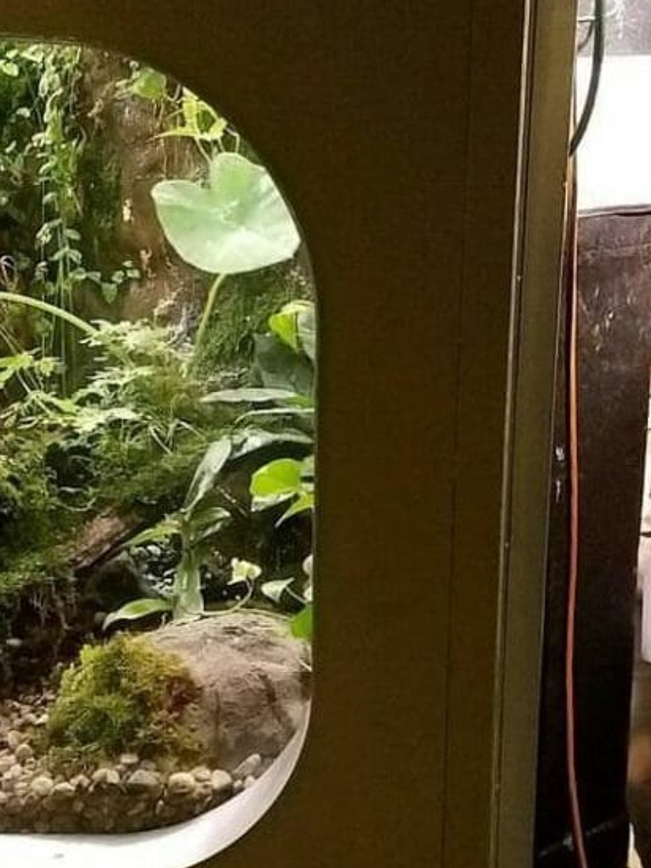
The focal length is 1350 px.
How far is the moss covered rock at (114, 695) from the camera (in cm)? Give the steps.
Opposite edges: (53, 695), (201, 695)
True size ≈ 10.7 cm
Apparent size = 201 - 53 = 148 px
Distance from the camera = focal length * true size / apparent size = 1350 * 10.7 / 148 = 97.6 cm
